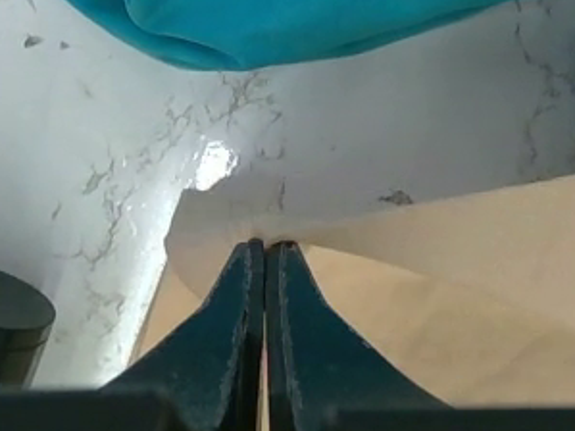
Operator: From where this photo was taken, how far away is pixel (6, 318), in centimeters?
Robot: 28.6 centimeters.
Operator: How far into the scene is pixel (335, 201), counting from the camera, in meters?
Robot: 0.319 meters.
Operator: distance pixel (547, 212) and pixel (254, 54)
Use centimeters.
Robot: 12.2 centimeters.
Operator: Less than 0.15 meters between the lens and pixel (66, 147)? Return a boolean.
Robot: False
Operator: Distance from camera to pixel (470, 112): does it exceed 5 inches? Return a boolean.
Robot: True
